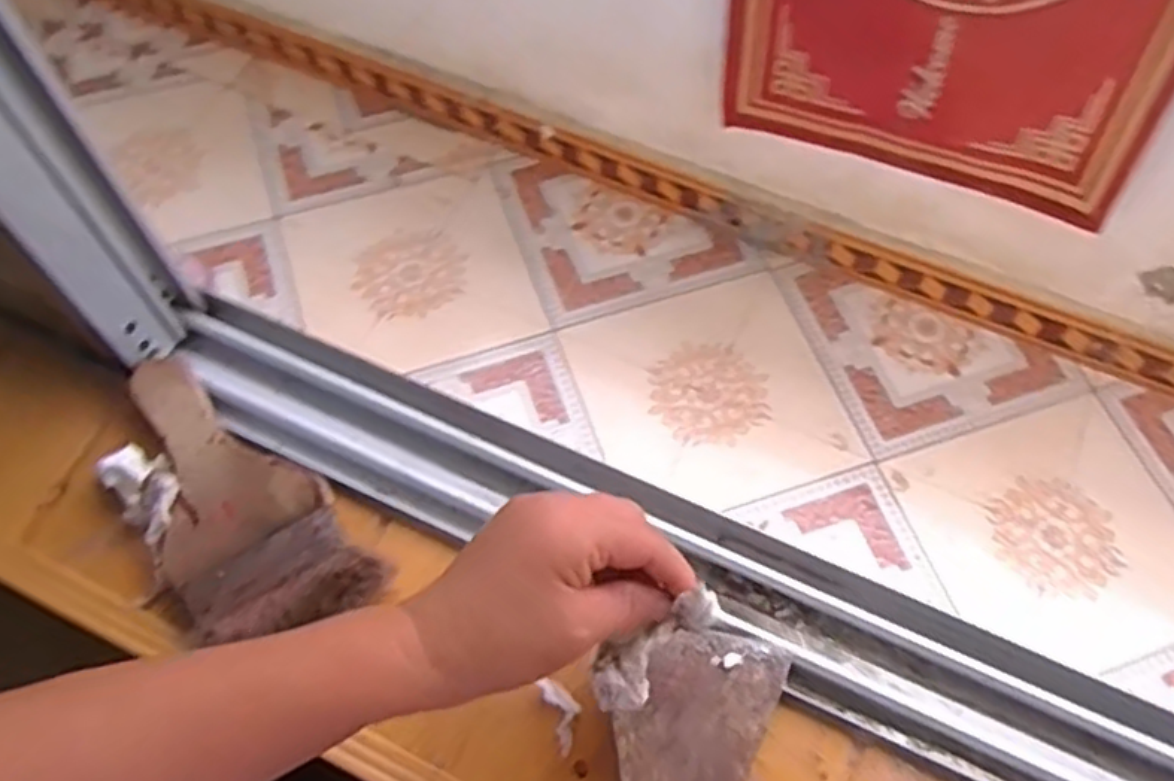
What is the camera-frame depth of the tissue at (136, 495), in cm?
51.4
